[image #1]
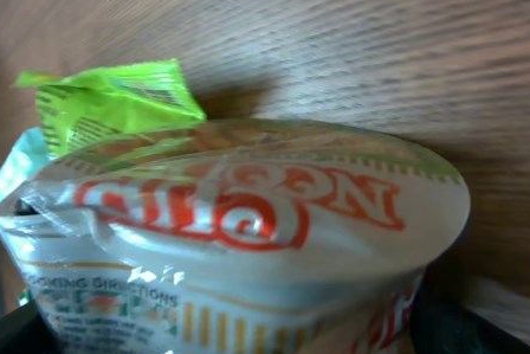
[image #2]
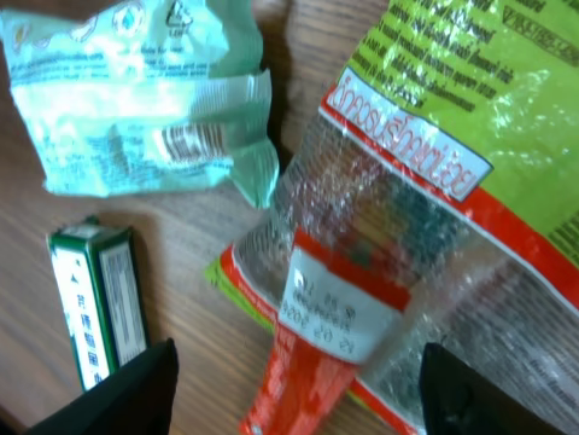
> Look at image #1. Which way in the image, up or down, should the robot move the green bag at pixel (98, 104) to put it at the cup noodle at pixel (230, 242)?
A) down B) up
A)
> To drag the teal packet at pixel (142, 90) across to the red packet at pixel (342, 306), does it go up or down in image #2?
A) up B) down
B)
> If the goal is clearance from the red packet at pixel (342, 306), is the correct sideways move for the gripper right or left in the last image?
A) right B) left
B)
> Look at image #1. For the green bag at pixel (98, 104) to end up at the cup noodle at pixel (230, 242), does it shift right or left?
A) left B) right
B)
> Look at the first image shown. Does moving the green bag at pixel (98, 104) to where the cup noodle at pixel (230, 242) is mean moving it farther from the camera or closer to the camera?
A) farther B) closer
B)
